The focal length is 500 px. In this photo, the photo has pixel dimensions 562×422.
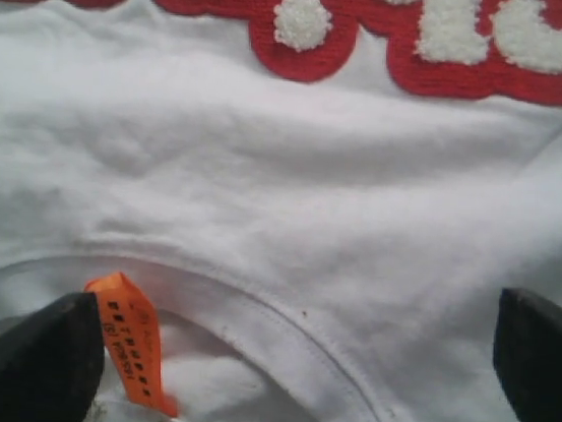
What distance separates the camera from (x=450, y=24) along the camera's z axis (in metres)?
0.167

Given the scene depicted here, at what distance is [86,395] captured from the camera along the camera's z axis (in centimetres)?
11.5

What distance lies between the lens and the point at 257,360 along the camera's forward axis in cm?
15.9

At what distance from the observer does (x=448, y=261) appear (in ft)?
0.504

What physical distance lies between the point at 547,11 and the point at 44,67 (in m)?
0.174

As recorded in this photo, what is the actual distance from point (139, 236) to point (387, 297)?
0.082 meters

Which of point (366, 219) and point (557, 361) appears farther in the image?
point (366, 219)

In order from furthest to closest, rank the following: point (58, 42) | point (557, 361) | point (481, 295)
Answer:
1. point (58, 42)
2. point (481, 295)
3. point (557, 361)

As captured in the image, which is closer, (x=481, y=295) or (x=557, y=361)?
(x=557, y=361)

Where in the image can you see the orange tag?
[129,343]

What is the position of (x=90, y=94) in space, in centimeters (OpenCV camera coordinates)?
(-6.6, -4.1, 17.6)

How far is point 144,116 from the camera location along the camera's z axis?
172mm

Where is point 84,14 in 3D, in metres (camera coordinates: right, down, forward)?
(-0.075, -0.075, 0.192)

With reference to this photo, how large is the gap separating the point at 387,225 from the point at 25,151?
122 mm

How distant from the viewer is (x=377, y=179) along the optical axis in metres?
0.163

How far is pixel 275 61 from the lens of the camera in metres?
0.177

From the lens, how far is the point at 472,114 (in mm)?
163
